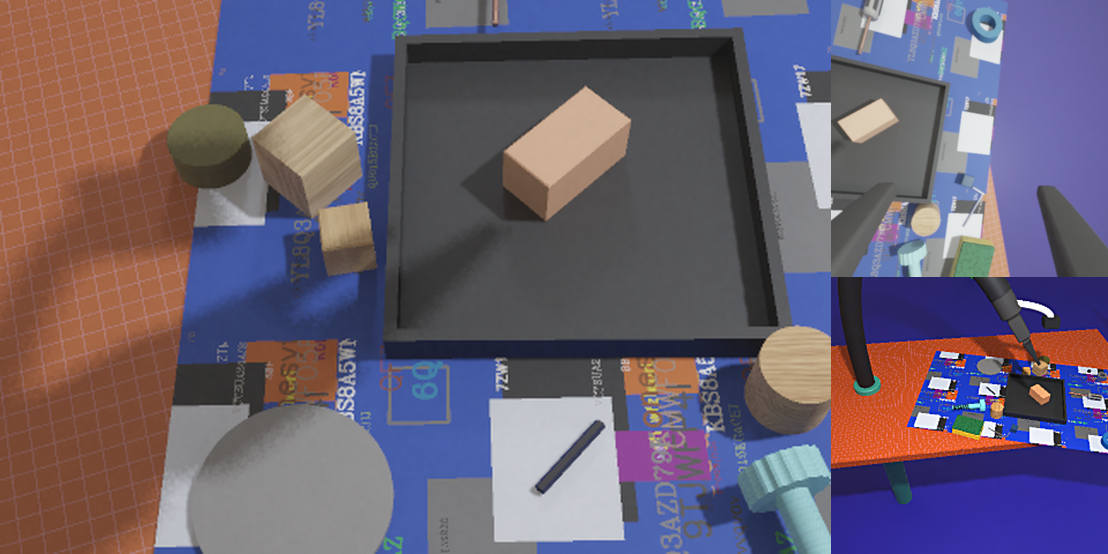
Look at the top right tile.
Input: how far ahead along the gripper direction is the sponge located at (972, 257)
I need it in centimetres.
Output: It's 9.1 centimetres.
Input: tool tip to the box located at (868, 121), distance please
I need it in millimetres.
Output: 240 millimetres in a straight line.
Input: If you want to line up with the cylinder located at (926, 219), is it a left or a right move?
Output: left
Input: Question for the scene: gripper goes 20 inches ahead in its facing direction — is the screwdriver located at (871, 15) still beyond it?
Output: No.
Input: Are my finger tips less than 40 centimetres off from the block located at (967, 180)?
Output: Yes.
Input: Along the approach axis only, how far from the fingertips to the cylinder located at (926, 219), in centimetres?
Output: Close to 10.8 centimetres.
